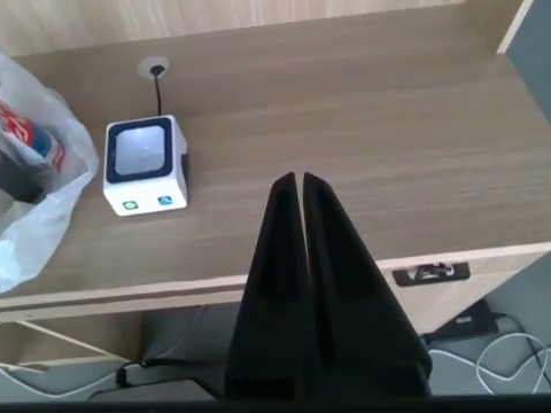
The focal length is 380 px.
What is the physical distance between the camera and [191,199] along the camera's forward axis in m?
0.508

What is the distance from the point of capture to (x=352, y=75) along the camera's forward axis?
0.610m

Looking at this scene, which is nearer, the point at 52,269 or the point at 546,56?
the point at 52,269

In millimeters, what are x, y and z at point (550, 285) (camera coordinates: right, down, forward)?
(821, 235, 1126)

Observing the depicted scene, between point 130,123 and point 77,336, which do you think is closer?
point 130,123

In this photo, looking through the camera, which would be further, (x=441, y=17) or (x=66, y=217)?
(x=441, y=17)

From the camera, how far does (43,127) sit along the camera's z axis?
52.3 centimetres

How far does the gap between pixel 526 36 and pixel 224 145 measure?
5.921 ft

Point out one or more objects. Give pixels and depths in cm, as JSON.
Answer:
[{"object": "scanner", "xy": [142, 164], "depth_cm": 46.5}]

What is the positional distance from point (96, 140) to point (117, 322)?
0.609 metres

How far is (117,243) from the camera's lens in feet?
1.562

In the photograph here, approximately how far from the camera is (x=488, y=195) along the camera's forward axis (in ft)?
1.641

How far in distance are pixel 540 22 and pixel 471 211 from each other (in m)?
1.802

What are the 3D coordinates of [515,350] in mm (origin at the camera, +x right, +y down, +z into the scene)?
(659, 395, 1032)

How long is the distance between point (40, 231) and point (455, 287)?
0.629 m

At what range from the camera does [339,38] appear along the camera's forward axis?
0.655 meters

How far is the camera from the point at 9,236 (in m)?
0.398

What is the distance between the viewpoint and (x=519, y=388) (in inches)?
39.14
